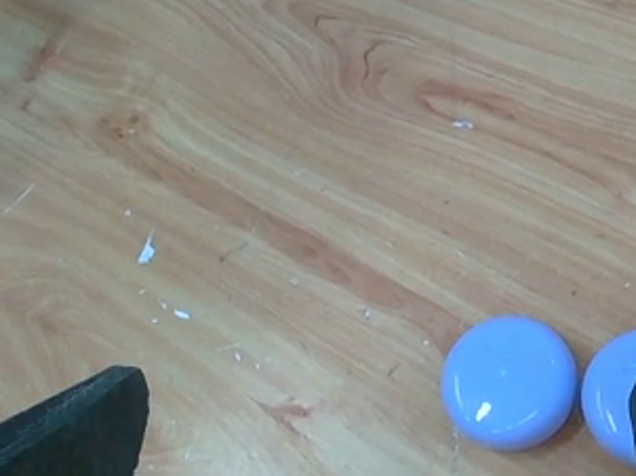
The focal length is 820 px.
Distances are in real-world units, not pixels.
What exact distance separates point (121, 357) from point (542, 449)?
0.628 feet

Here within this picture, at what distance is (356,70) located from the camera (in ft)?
1.337

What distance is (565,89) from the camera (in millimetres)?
357

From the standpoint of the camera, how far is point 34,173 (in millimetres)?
456

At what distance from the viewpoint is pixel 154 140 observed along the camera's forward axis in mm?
435

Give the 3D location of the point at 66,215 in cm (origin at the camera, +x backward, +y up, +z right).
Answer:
(-43.2, 1.0, -12.5)

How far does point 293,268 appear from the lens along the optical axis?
36.5 centimetres

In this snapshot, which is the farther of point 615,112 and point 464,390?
point 615,112

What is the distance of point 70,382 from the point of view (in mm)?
379

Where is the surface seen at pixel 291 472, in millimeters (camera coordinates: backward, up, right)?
(-318, -92, -10)

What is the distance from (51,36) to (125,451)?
41.3 cm

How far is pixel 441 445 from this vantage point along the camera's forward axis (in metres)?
0.301

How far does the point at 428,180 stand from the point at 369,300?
61mm

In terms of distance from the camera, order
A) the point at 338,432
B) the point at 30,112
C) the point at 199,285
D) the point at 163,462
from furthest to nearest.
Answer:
the point at 30,112, the point at 199,285, the point at 163,462, the point at 338,432

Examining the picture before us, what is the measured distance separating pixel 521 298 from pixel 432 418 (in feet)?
0.193

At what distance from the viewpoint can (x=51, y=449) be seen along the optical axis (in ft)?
0.386

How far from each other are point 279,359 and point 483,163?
121 mm

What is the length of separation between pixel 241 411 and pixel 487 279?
0.376ft

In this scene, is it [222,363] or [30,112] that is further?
[30,112]

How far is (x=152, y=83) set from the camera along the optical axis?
45.6 centimetres

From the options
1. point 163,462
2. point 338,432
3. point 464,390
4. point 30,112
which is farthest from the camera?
point 30,112

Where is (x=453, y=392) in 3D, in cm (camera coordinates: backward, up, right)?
(-28.9, -5.6, 4.9)

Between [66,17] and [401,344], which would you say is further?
[66,17]
